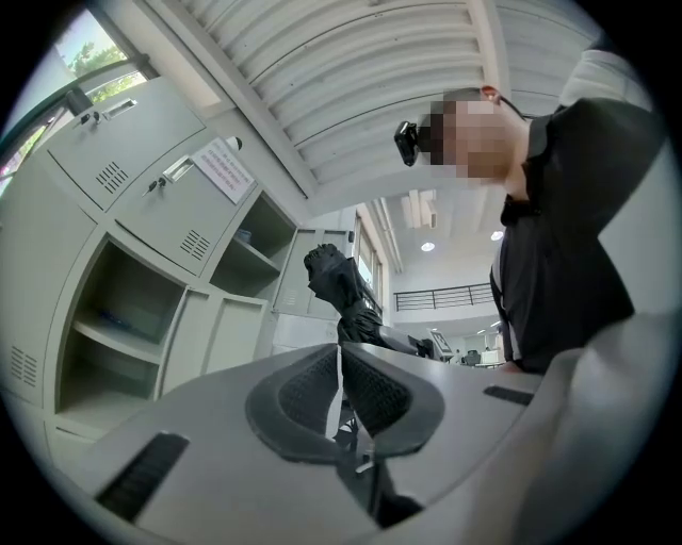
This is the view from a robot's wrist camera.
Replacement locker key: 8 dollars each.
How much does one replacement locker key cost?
8 dollars
The spot near (338, 287) is how far from the camera? A rough figure will do.
0.3 meters
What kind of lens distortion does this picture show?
Strong fisheye curvature with dark corners
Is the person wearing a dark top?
Yes, the person on the right has a black top on.
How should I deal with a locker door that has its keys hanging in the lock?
Hold the door by its edge or handle and swing it gently so the keys don't get knocked or bent.
Which has the larger distance to the camera, the spot at (441, 325) or the spot at (478, 210)?
the spot at (441, 325)
